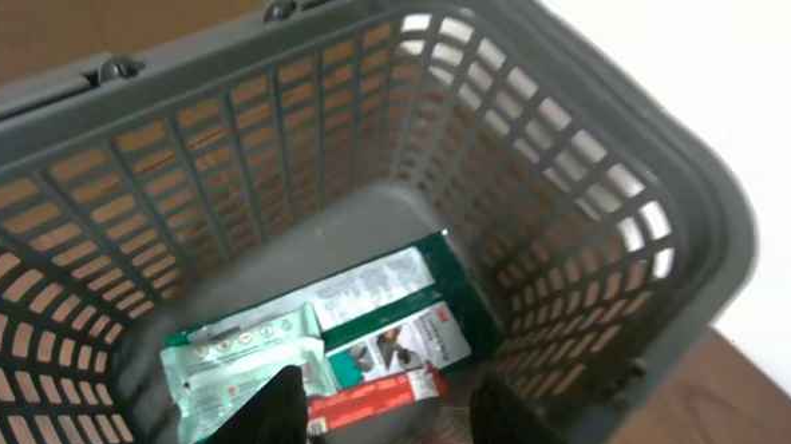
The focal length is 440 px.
**Question:** Relative to the pale mint packet at [218, 372], which way, left or right in the camera view, is the gripper's sideways misalignment?
**Answer:** right

**Question:** If the pale mint packet at [218, 372] were slid right in the camera's view with the gripper held still, would the two get closer?
**Answer:** yes

